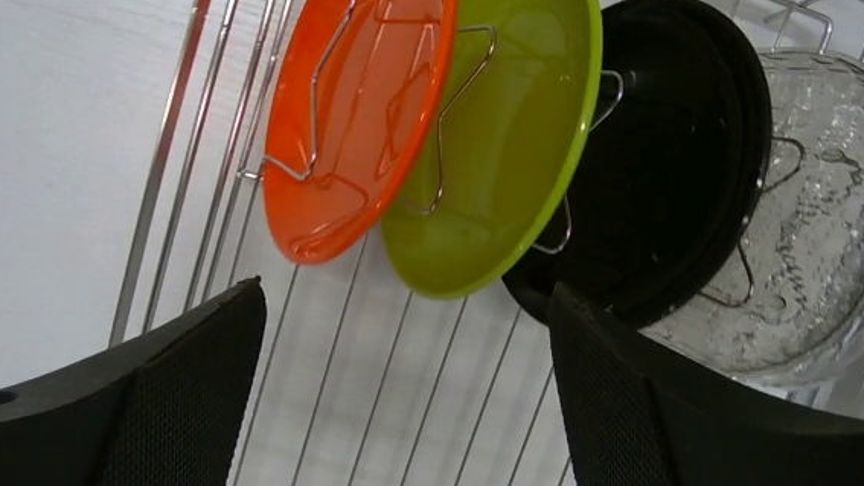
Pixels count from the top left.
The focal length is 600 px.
> What's the depth of the orange plate at 361,84 in this frame?
Close to 8.8 inches.
> So if I just push forward from here, do I pass within 2 inches of the orange plate at 361,84? (yes/no)
yes
